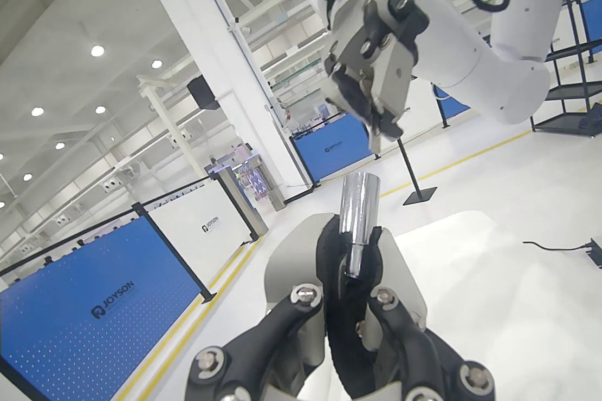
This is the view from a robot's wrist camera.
[request] Measure the width of the chrome cylinder seen at (360, 188) from the image.
[reply] 1.7 cm
